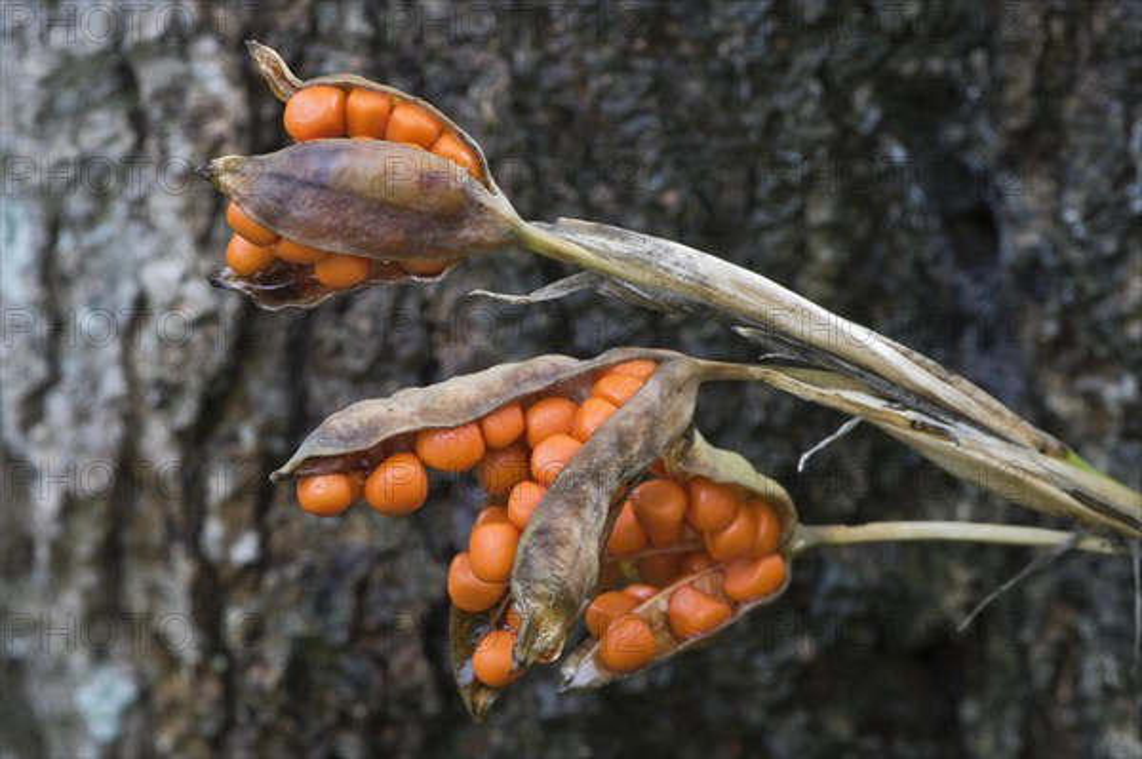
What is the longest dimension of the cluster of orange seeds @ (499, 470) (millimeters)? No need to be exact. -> approx. 44 mm
